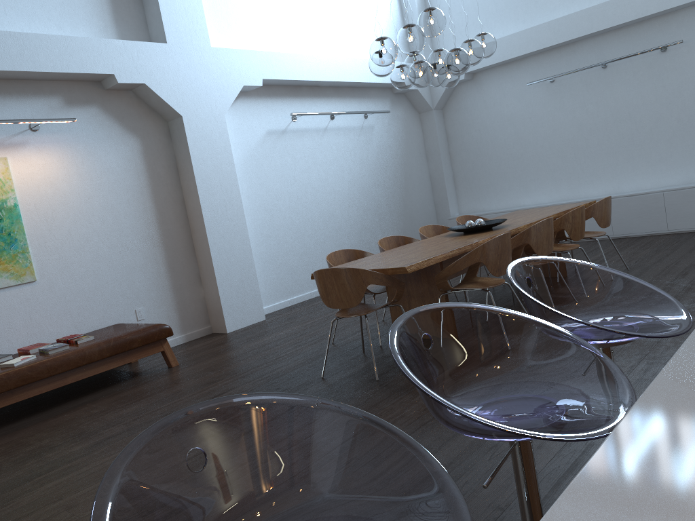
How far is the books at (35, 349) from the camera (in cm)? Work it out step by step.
Opposite edges: (17, 352), (53, 342)
Actual size: about 33.3 cm
Apparent size = sqrt((53 - 17)^2 + (352 - 342)^2) = 37 px
Focal length: about 600 px
Distance = focal length * actual size / apparent size = 600 * 33.3 / 37 = 540.0 cm
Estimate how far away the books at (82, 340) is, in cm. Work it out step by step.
Opposite edges: (68, 343), (93, 336)
Actual size: about 23.8 cm
Apparent size = sqrt((93 - 68)^2 + (343 - 336)^2) = 26 px
Distance = focal length * actual size / apparent size = 600 * 23.8 / 26 = 549.2 cm
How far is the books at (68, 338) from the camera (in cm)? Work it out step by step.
Opposite edges: (57, 342), (83, 334)
Actual size: about 26.4 cm
Apparent size = sqrt((83 - 57)^2 + (342 - 334)^2) = 27 px
Distance = focal length * actual size / apparent size = 600 * 26.4 / 27 = 586.7 cm
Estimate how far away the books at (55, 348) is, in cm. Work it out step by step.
Opposite edges: (39, 353), (68, 344)
Actual size: about 26.7 cm
Apparent size = sqrt((68 - 39)^2 + (353 - 344)^2) = 30 px
Distance = focal length * actual size / apparent size = 600 * 26.7 / 30 = 534.0 cm
